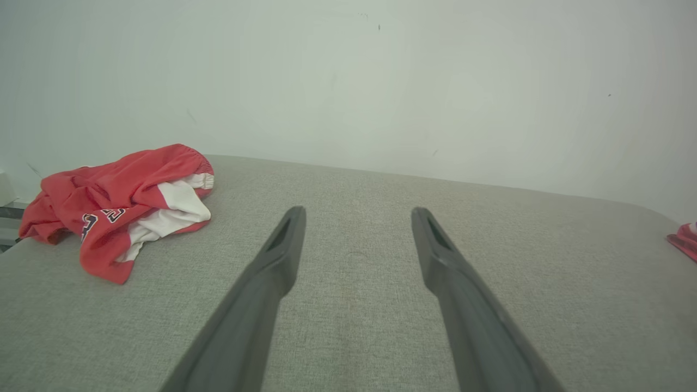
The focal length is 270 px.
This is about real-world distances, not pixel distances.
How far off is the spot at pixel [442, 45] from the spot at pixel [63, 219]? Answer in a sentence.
I'd say 65.1 centimetres.
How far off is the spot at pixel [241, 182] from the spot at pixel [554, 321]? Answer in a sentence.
I'd say 39.8 centimetres.
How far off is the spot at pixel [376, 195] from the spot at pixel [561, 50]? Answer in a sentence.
I'd say 54.1 centimetres.
